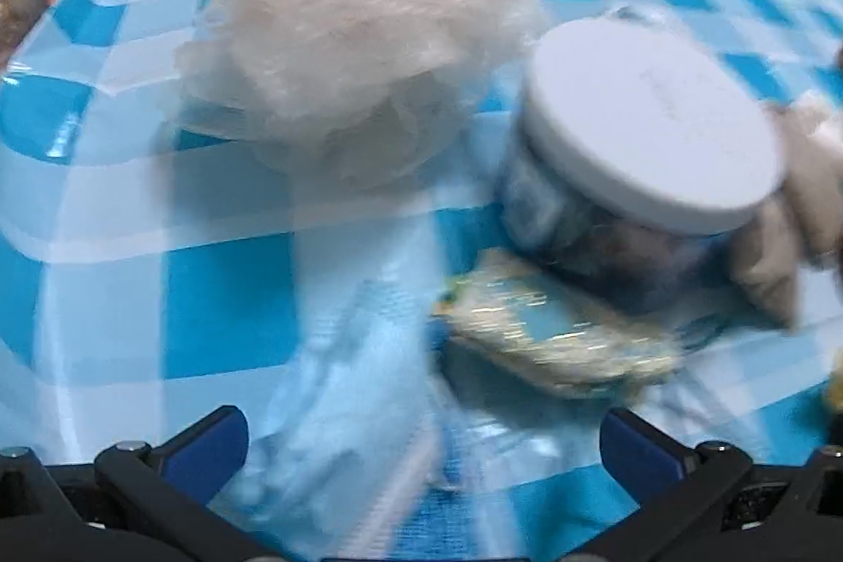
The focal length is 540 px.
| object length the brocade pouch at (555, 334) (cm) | 7.5 |
